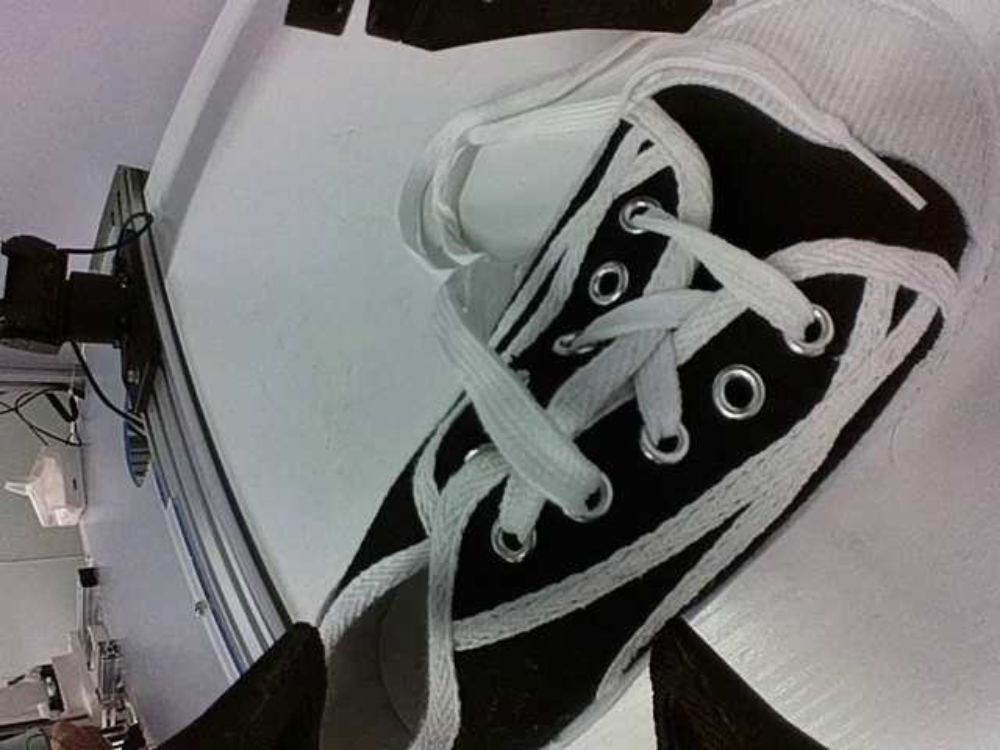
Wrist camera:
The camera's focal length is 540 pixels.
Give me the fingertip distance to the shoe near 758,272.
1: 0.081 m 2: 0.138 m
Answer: 1
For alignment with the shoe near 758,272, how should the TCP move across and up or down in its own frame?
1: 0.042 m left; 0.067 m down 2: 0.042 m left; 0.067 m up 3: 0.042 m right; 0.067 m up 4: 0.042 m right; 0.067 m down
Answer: 3
